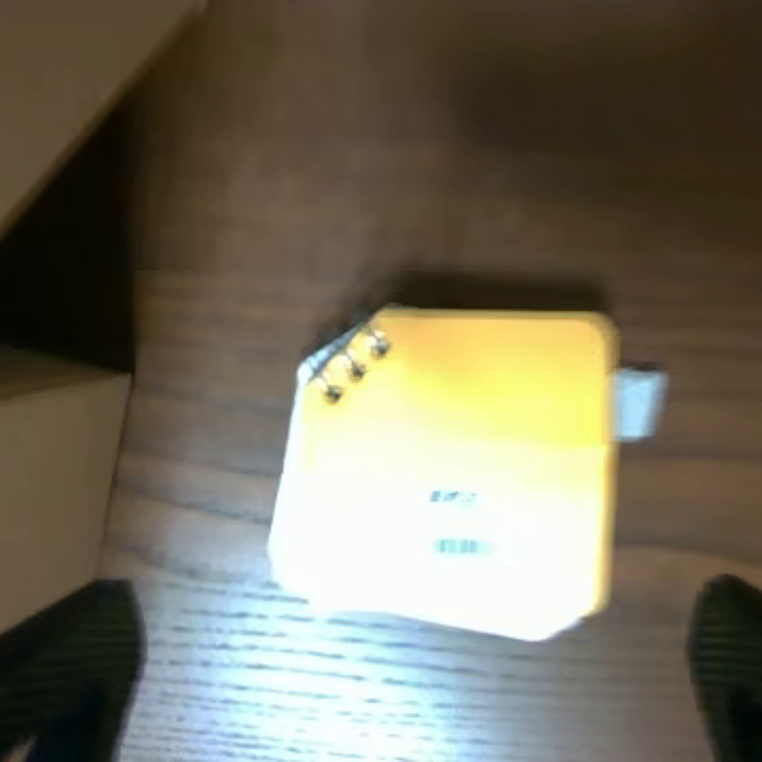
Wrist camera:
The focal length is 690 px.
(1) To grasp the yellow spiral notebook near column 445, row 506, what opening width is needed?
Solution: about 3.3in
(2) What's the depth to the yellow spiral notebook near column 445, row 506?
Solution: about 6.9in
